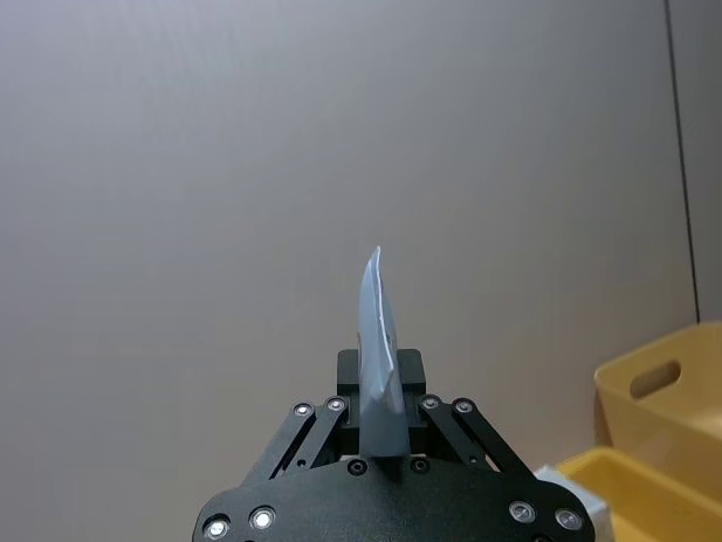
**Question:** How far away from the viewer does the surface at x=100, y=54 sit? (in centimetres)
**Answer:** 31.0 centimetres

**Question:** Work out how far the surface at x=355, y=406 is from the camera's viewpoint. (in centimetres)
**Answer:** 15.4 centimetres

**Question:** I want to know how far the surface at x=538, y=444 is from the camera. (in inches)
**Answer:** 19.1 inches

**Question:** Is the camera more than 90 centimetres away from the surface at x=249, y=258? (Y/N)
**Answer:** N

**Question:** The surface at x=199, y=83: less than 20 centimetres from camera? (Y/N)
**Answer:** N

